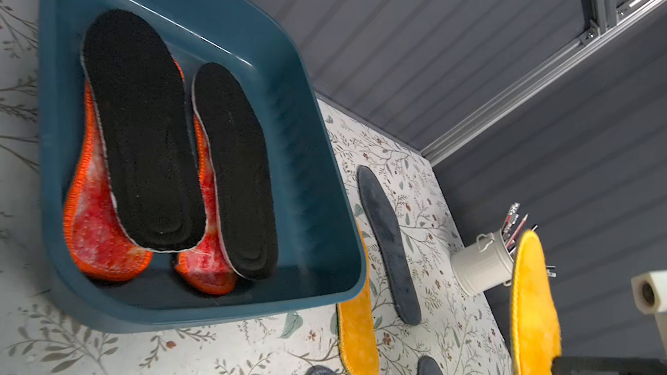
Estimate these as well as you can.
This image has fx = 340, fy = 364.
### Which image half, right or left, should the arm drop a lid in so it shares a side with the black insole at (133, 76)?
left

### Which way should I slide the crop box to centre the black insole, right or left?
left

